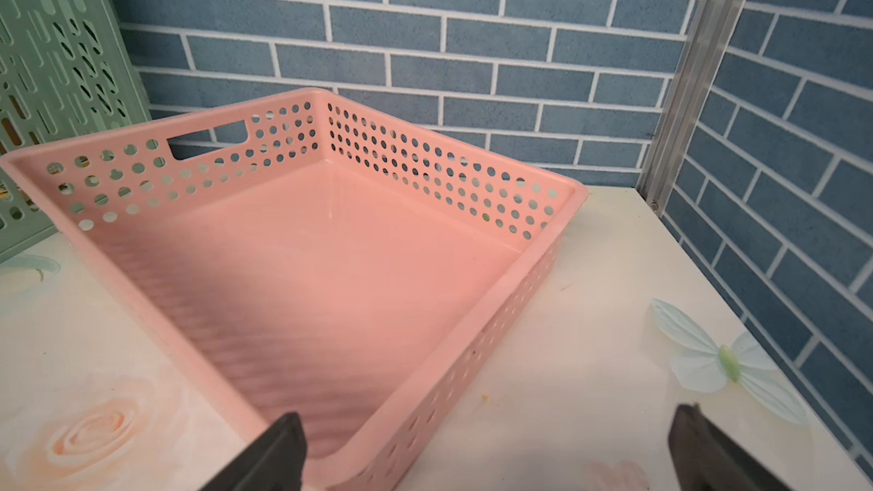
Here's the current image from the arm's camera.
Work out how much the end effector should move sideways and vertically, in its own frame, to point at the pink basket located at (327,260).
left by 132 millimetres and down by 90 millimetres
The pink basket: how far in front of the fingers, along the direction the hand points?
approximately 204 millimetres
